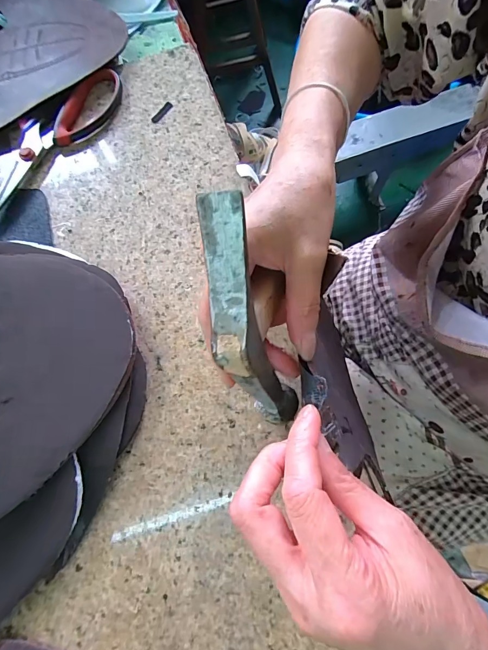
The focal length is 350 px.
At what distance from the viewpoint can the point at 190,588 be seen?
227 mm

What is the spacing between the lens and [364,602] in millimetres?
132

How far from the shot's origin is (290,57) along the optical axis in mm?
1334

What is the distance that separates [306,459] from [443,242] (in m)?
0.198

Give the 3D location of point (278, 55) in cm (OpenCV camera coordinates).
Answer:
(13.2, -104.7, 129.1)

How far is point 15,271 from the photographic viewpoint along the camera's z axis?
253 mm

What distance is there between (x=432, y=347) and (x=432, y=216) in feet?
0.360

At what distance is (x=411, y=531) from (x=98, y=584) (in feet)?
0.644

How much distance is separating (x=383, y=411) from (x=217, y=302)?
264mm

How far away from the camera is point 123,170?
0.997 ft

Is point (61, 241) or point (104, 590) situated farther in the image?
point (61, 241)

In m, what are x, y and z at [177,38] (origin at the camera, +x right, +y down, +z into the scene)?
(-0.075, -0.323, 0.369)

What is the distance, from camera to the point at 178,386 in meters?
0.257

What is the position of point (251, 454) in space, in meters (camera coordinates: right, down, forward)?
(0.005, 0.088, 0.245)

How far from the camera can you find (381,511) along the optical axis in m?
0.168

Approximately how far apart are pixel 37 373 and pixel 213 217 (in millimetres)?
169

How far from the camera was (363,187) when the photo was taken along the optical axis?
1122mm

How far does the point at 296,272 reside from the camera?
185mm

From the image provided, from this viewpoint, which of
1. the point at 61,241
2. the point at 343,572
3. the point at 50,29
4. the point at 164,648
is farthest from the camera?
the point at 50,29

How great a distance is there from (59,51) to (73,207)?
0.571ft

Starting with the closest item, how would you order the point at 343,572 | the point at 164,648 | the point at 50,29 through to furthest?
the point at 343,572 < the point at 164,648 < the point at 50,29

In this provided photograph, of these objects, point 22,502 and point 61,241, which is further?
point 61,241

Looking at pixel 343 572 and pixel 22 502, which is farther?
pixel 22 502
